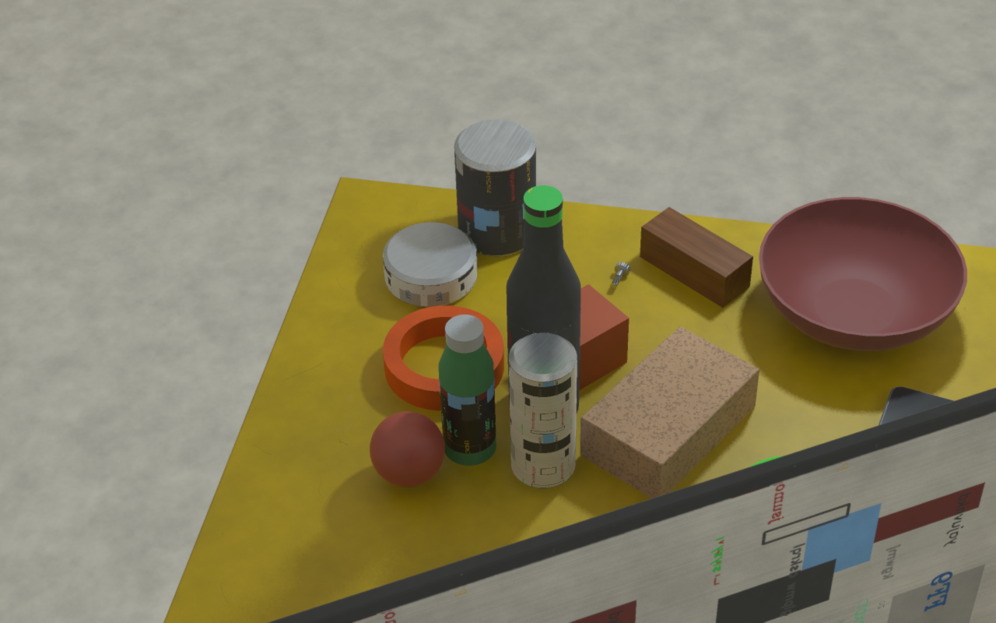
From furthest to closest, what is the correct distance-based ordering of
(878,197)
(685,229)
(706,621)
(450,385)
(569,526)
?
(878,197)
(685,229)
(450,385)
(706,621)
(569,526)

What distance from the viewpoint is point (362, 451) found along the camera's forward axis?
4.846ft

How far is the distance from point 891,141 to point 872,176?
0.352 ft

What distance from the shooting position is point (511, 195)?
5.231 feet

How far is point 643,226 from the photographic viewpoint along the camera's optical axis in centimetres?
161.7

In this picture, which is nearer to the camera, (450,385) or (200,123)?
(450,385)

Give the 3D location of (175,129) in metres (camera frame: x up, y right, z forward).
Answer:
(0.330, -0.586, 3.207)

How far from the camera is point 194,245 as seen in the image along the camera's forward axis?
2.977 metres

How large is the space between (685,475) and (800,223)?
296 mm

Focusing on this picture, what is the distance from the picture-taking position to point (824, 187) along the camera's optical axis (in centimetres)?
305.3

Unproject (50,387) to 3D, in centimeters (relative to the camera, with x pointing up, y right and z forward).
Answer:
(-11.8, -69.5, 274.6)

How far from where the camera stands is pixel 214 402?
106.92 inches

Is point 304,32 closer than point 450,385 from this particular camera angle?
No

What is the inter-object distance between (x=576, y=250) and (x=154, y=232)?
1.505 metres

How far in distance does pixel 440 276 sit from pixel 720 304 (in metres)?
0.254

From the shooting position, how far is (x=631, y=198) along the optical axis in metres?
3.043

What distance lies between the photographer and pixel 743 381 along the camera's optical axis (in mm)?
1461
